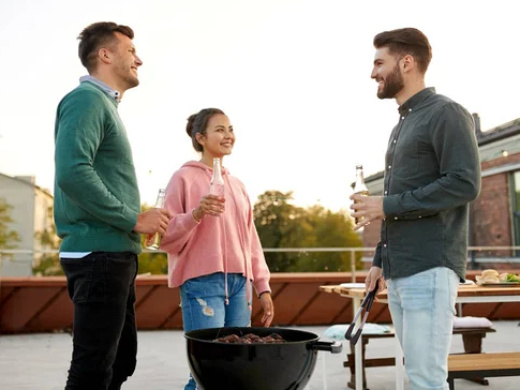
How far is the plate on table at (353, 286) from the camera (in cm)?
386.3
